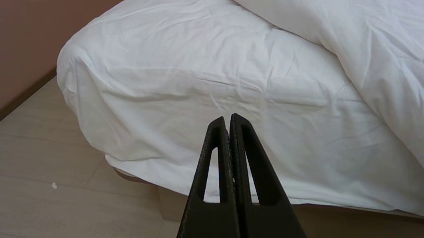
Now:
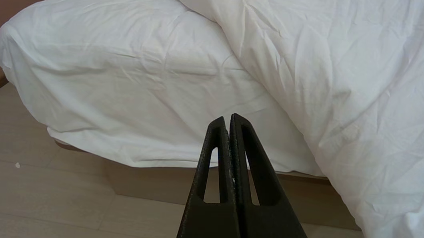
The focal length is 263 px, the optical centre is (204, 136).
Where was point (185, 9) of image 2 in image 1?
[270, 26]
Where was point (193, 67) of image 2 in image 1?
[299, 97]
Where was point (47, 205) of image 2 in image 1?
[91, 232]
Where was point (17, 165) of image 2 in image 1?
[53, 186]
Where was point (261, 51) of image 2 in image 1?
[395, 83]
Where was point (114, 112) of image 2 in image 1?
[189, 142]
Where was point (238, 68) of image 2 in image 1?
[355, 99]
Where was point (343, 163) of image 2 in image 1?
out of view
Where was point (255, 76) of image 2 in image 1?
[378, 110]
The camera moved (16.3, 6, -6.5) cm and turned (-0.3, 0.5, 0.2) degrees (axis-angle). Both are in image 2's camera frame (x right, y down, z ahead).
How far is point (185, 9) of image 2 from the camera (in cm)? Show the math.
In image 1: (270, 26)
Lens distortion: small
Corrected for the turn = (270, 26) rotated by (0.3, -0.5, -0.2) degrees = (267, 24)
Parallax in x = 267 - 185 = 82 px
Pixels from centre = 267 - 204 = 63 px
Depth = (focal length * move right - pixels from centre * move ahead) / parallax = (263 * 16.3 - 63 * (-6.5)) / 82 = (4286.9 - (-409.5)) / 82 = 4696.4 / 82 = 57.3 cm
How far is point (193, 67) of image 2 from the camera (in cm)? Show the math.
In image 1: (299, 97)
Lens distortion: small
Corrected for the turn = (299, 97) rotated by (0.3, -0.5, -0.2) degrees = (296, 95)
Parallax in x = 296 - 193 = 103 px
Pixels from centre = 296 - 204 = 92 px
Depth = (focal length * move right - pixels from centre * move ahead) / parallax = (263 * 16.3 - 92 * (-6.5)) / 103 = (4286.9 - (-598)) / 103 = 4884.9 / 103 = 47.4 cm
